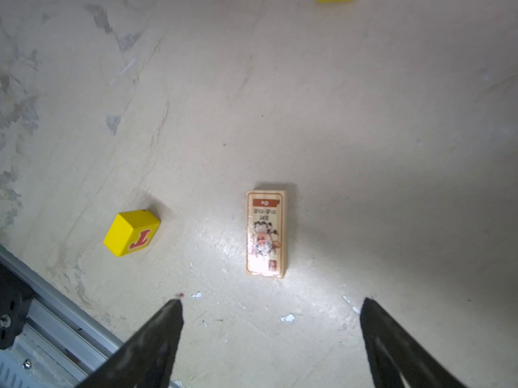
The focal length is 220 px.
If arms enter from the left and right edges of the photo and the nearer arm always does the grasp, should the left arm take the yellow block at <131, 233>?
Answer: yes
Held up as a printed transparency and seen from its printed side, which side of the yellow block at <131, 233> would the flat cow-printed block at <266, 233> be on, right or left?
Answer: right
